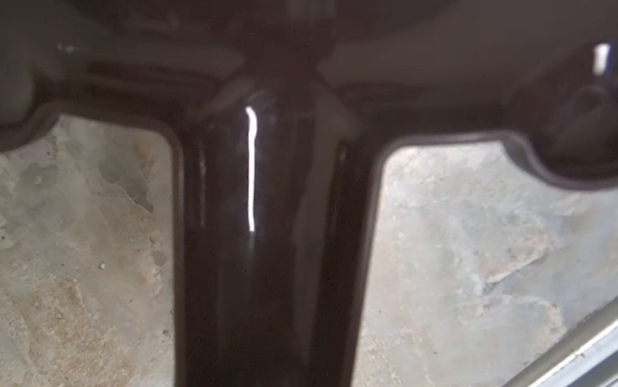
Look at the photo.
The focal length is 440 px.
Tell me how far into the scene the spot at pixel [409, 163] sits, measured from the camera. -> 4.8in.
Next, the distance between the spot at pixel [80, 140] and the spot at pixel [409, 163]. -> 3.5in.
Say whether the spot at pixel [4, 163] is located less than 3in from the camera that shot this. -> No.
How far away does the spot at pixel [140, 224] sit from the point where this was shot? -> 5.0in.
Tell me how far into the scene the spot at pixel [135, 255] sits, measured from the camera. -> 5.1in.
How far is the spot at pixel [484, 160] from me, looking through this camera? -> 4.8in.
Checking: how far is the spot at pixel [39, 167] from my camera right now? -> 4.6in.
For this image, determine the depth of the spot at pixel [80, 140]. -> 4.5in.
